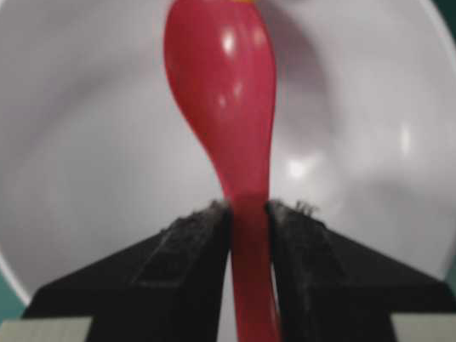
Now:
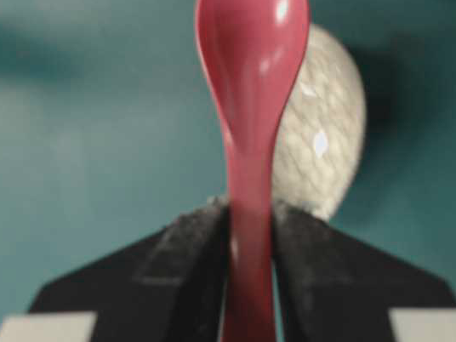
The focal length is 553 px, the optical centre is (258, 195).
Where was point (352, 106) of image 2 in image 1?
out of view
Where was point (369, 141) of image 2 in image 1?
out of view
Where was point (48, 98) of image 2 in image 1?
out of view
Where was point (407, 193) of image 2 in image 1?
out of view
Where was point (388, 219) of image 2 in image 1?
out of view
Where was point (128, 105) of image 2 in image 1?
out of view
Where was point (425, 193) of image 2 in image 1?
out of view
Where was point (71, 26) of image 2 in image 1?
out of view
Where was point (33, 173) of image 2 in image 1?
out of view
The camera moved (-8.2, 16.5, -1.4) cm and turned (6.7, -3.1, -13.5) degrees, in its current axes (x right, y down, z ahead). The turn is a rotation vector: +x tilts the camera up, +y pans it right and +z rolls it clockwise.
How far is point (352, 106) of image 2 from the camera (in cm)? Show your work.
Same point in image 1: out of view, so can't triangulate
Depth by eye: about 24.4 cm
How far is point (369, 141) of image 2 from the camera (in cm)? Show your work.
Same point in image 1: out of view, so can't triangulate
Depth by eye: about 27.0 cm
